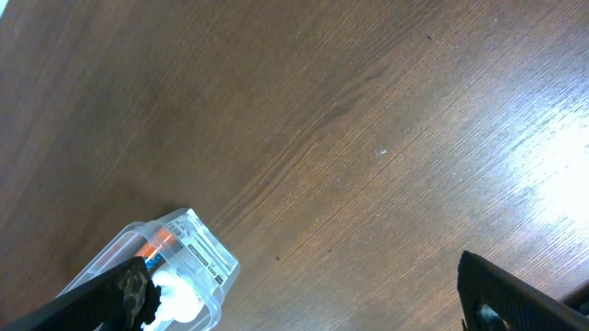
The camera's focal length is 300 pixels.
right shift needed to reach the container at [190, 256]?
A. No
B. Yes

A

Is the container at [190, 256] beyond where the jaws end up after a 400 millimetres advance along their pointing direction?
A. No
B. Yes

A

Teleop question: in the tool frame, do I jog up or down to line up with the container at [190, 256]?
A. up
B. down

B

